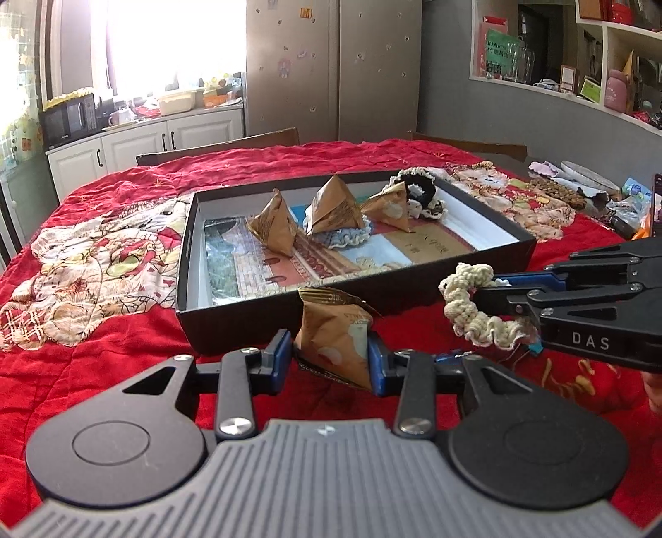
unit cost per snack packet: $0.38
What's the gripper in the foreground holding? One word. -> Packet
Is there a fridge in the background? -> Yes, a grey fridge stands behind the table.
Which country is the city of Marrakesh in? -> Morocco
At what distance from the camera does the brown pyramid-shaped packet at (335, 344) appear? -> 13.8 centimeters
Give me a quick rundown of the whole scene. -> A gripper in the foreground holds a brown packet over a table with a red patterned cover. A shallow black-edged box on the table has more brown packets and some scrunchies in it, and a second gripper reaches in from the right with a cream scrunchie. Behind are white cabinets, a grey fridge and a bright window.
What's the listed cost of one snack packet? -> Each snack packet costs $0.38.
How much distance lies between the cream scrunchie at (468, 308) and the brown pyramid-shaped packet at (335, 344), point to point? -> 9.1 centimeters
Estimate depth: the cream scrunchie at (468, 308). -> 17.5 centimeters
